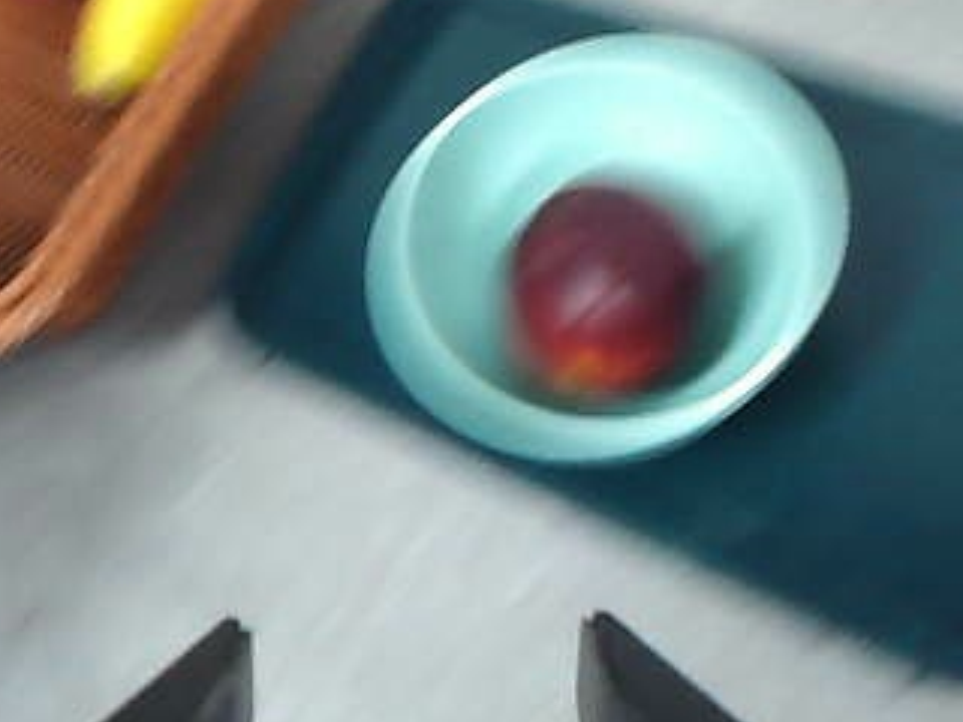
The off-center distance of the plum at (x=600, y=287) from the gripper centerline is 50 mm right.
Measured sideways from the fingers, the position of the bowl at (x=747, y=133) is 95 mm right.
